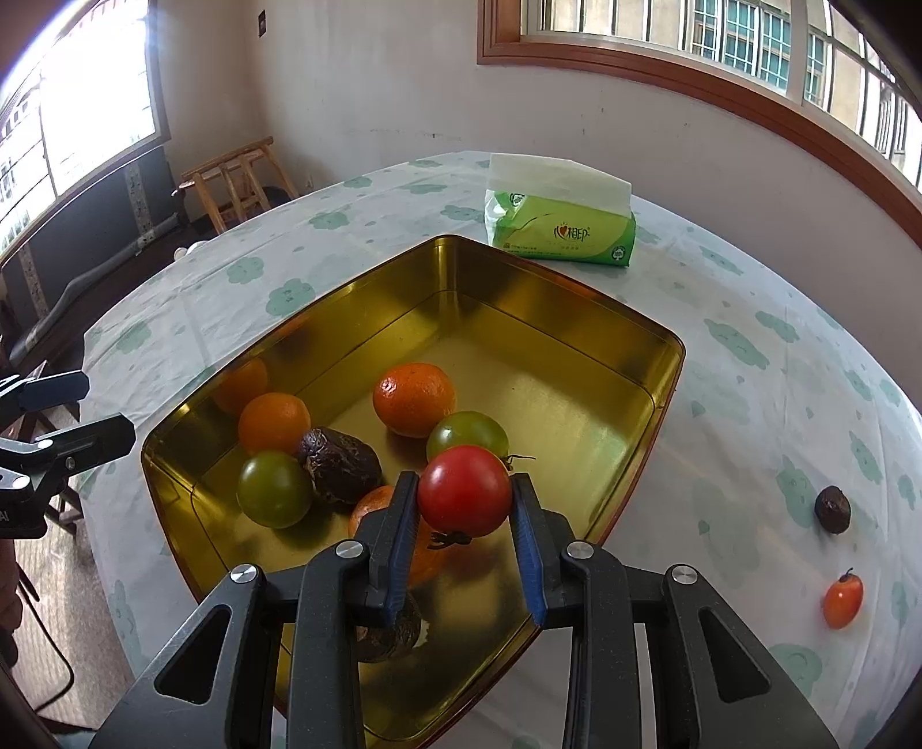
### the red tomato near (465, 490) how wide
Roughly 1.1 inches.

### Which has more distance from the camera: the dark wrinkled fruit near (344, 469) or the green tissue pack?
The green tissue pack.

